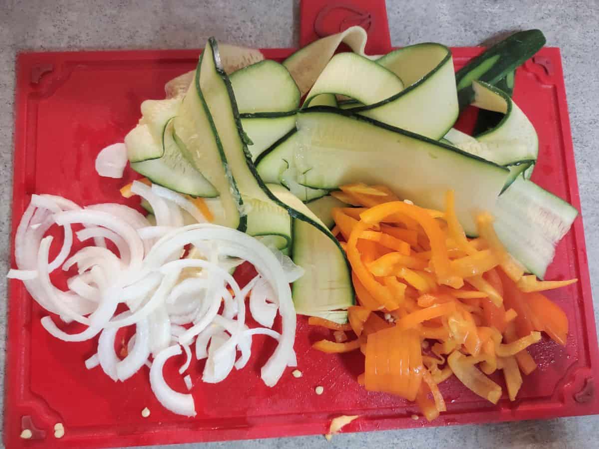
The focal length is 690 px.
The range from the camera to the green zucchini skin at <497, 63> is 44 cm.
The range from the camera to the sliced onion at <262, 267> is 40 cm.
The range from the camera to the white onion ring at <164, 389> is 40 cm.
The range from the camera to the sliced zucchini at <389, 162> is 39 cm.
Width-wise, the green zucchini skin at <497, 63> comes in at 2 cm.
The overall length of the sliced onion at <262, 267> works out to 9 cm.
